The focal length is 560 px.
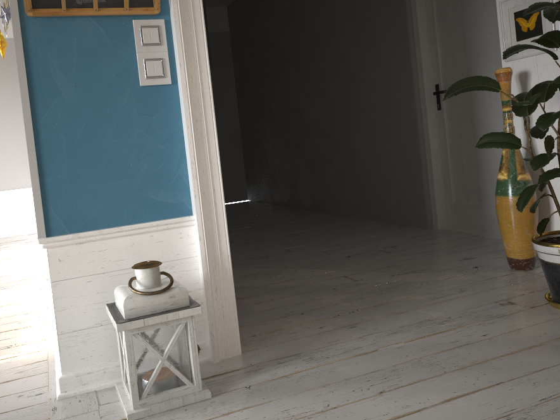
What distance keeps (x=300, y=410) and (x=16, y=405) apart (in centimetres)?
106

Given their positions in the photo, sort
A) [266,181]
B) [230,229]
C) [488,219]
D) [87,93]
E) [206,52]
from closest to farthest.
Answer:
[87,93] < [206,52] < [488,219] < [230,229] < [266,181]

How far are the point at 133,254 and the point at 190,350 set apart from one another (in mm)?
456

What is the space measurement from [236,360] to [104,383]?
512 mm

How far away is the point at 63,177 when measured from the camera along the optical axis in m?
2.06

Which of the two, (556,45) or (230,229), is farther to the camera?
(230,229)

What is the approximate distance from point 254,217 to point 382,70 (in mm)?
2497

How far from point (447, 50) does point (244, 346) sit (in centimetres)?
296

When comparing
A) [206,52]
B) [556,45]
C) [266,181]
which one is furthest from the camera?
[266,181]

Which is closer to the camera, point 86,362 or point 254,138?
point 86,362

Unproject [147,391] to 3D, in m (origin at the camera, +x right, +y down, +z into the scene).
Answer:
(-0.44, 0.60, 1.91)

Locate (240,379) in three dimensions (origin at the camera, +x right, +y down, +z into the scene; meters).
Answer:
(-0.15, 0.62, 2.11)

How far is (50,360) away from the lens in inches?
98.4

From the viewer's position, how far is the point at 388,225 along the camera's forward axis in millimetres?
5082

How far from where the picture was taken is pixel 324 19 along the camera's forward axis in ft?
18.6

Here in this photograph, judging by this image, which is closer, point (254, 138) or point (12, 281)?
point (12, 281)

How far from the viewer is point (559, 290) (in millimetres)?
2491

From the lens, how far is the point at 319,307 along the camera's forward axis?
2.88 m

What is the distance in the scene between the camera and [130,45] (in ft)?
6.93

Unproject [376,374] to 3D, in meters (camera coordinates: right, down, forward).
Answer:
(0.34, 0.58, 2.04)

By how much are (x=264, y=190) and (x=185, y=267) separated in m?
5.76

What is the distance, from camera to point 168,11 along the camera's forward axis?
7.09ft

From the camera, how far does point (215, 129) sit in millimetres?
2243
